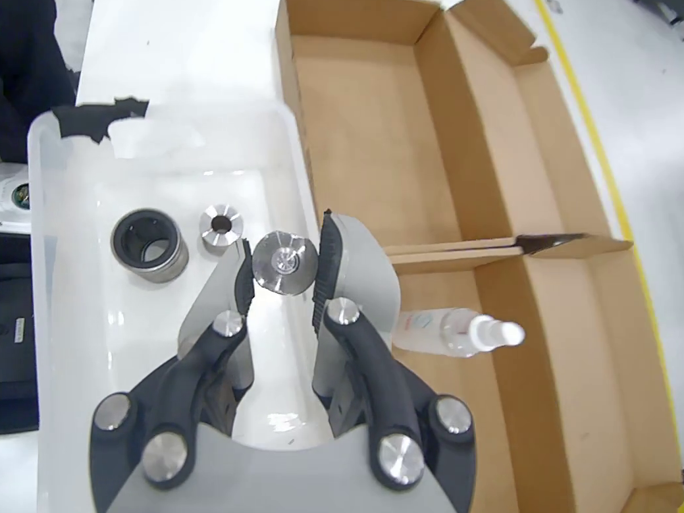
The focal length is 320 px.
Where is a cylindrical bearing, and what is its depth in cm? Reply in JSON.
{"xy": [147, 245], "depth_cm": 29.4}
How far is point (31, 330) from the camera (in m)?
0.53
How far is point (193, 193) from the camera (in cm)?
32.7
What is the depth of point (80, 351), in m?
0.27
